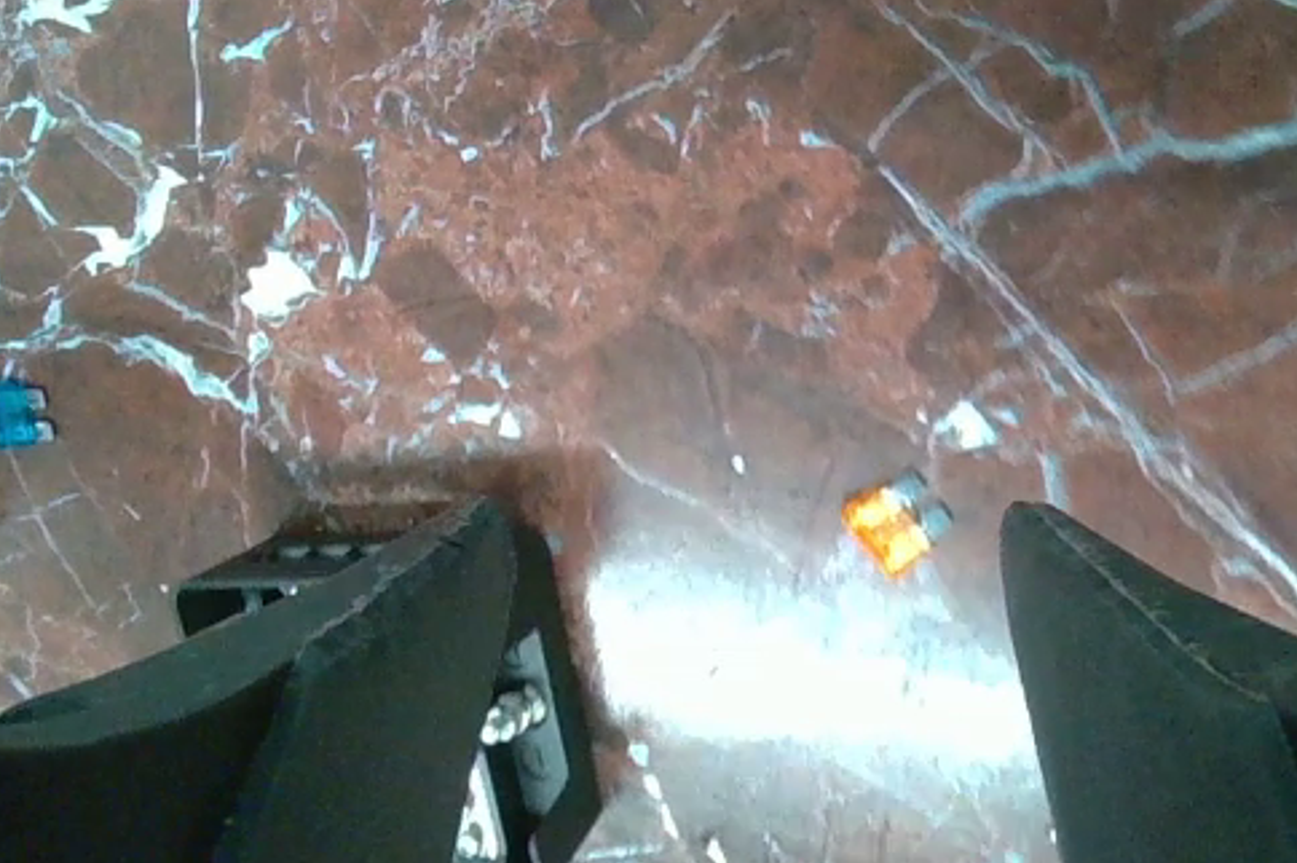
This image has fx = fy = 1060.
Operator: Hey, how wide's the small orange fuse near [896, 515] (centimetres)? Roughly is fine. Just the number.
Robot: 2
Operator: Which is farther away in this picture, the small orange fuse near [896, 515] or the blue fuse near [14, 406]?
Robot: blue fuse
